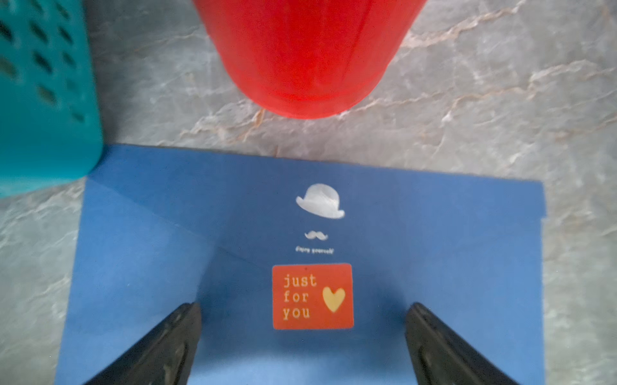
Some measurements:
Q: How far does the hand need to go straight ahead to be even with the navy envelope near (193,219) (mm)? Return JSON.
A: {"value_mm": 21}
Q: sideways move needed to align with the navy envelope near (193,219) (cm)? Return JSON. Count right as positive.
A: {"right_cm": -5}
